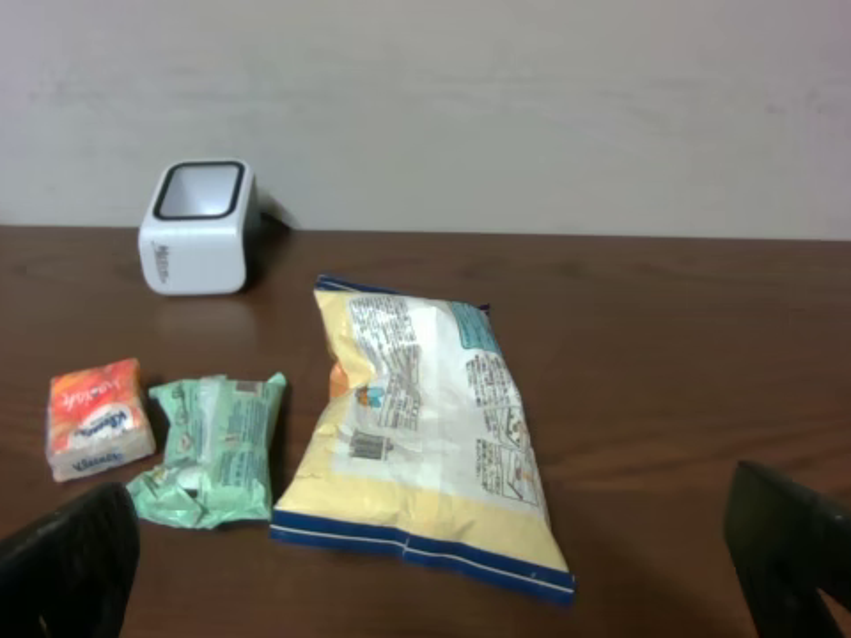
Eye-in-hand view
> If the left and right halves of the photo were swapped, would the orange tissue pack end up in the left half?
no
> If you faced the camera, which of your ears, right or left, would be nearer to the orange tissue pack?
right
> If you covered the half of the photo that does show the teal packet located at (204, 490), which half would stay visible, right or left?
right
